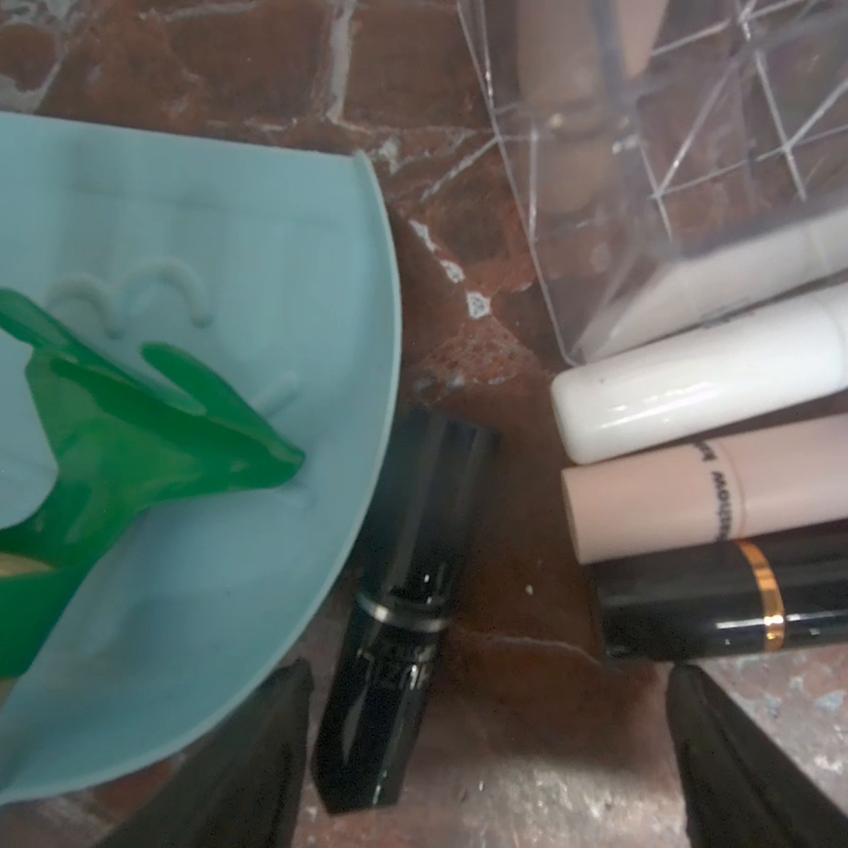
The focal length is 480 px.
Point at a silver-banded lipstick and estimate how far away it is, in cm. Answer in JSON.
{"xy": [397, 603], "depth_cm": 9.1}
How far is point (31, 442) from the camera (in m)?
0.116
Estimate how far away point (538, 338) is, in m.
0.109
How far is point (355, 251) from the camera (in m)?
0.107
